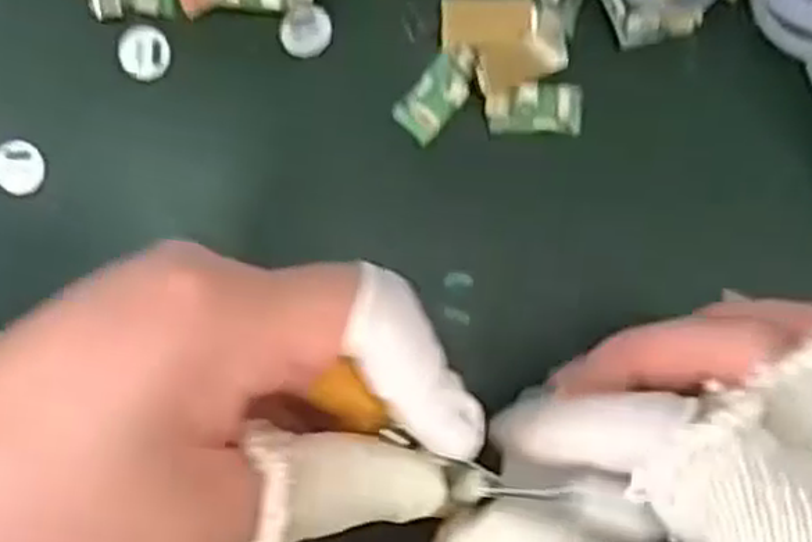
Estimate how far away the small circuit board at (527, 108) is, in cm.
32.3
